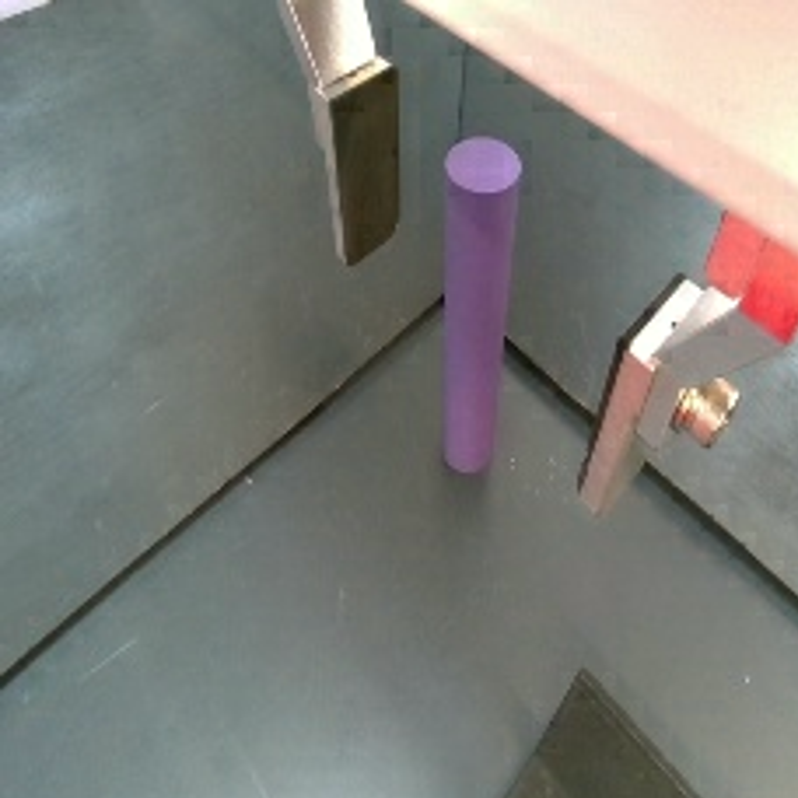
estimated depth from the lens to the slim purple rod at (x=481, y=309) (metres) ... 0.26
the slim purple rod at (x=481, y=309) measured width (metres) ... 0.03
